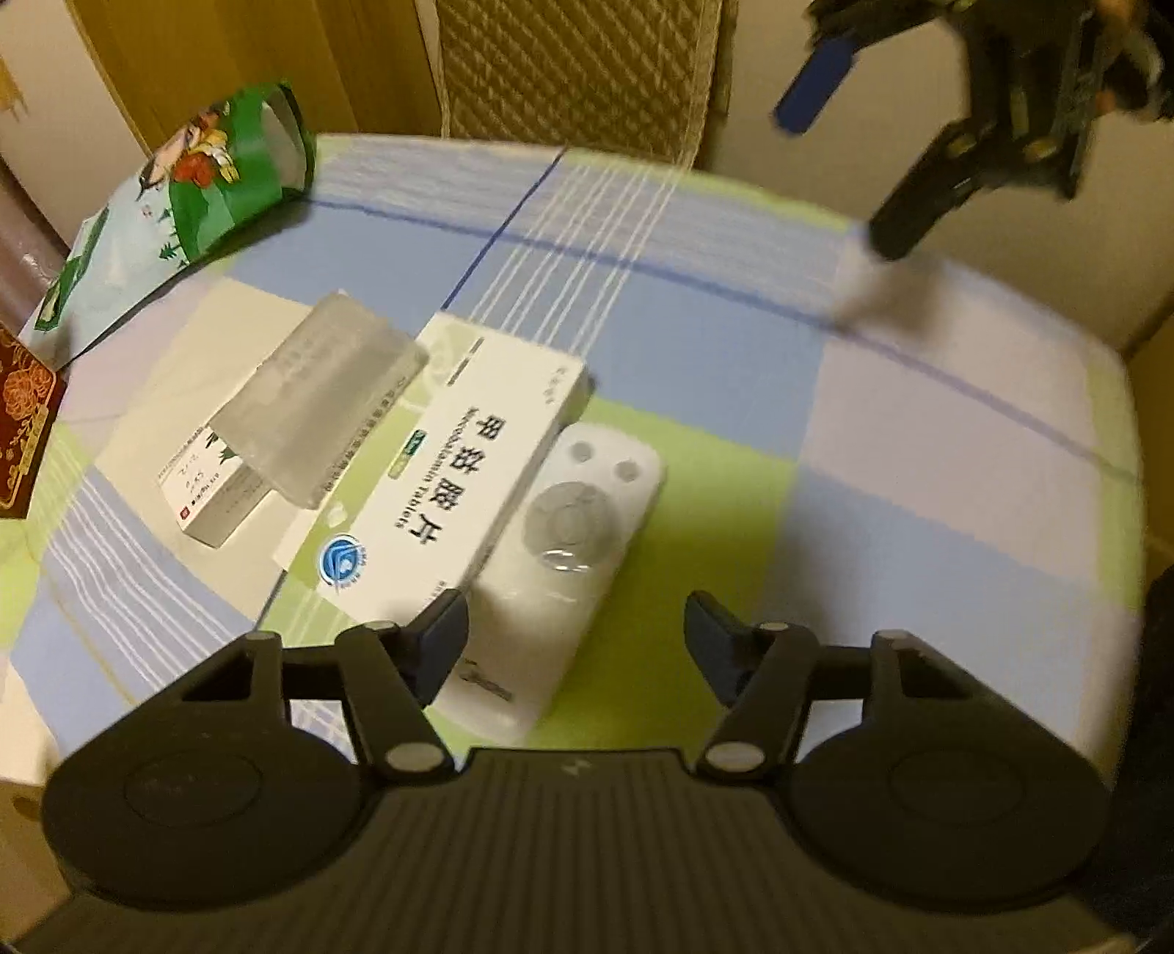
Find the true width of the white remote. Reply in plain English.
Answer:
About 39 mm, judging by the image.
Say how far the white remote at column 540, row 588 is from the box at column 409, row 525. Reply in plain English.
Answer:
Around 47 mm.
